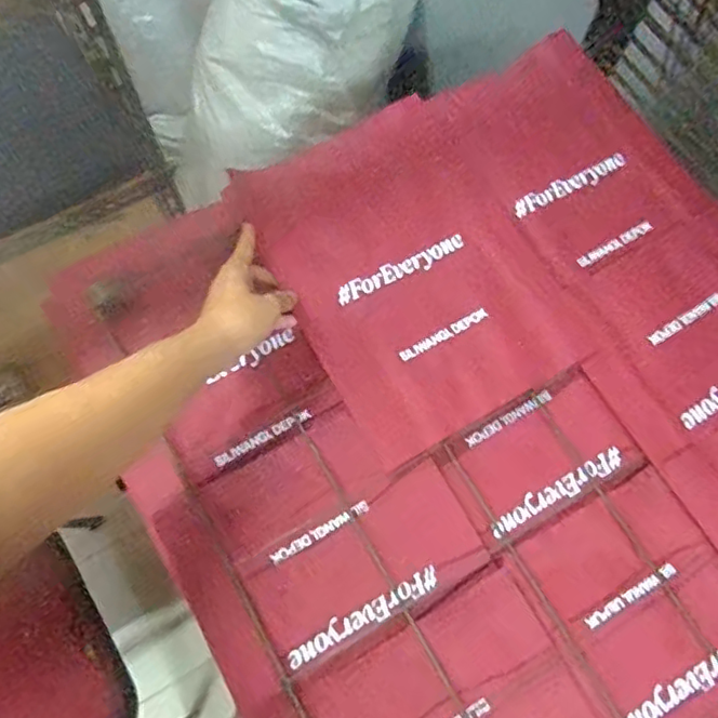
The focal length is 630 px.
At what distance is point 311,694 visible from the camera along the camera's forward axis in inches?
20.73

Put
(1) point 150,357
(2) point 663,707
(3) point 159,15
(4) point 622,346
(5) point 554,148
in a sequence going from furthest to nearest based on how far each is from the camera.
(3) point 159,15 > (5) point 554,148 > (4) point 622,346 > (2) point 663,707 > (1) point 150,357

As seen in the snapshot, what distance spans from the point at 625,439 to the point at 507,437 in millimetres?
112

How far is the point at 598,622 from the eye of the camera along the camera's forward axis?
553 millimetres

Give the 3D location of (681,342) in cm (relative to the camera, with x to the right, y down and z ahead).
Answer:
(32.1, -1.7, 62.6)

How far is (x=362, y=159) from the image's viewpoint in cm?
65.7

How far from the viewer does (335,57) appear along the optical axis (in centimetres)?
108.3

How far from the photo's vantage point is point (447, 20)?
137.7 centimetres

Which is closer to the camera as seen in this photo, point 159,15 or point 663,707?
point 663,707

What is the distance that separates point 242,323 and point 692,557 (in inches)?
17.95

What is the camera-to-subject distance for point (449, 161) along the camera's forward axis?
2.210 ft

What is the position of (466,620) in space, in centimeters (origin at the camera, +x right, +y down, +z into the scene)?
(9.3, 22.6, 54.6)

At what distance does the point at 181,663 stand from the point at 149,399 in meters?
1.010

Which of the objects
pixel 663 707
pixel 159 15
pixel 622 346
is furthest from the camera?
pixel 159 15

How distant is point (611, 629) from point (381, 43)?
1.048 m

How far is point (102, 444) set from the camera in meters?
0.451

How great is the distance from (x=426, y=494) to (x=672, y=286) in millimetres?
338

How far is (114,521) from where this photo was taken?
1.408 m

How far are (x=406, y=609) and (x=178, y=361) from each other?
289mm

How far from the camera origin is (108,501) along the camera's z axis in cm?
138.7

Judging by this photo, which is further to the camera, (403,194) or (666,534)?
(403,194)

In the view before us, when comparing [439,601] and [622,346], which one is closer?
[439,601]

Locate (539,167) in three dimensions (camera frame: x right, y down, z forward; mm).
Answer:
(197, -210, 687)
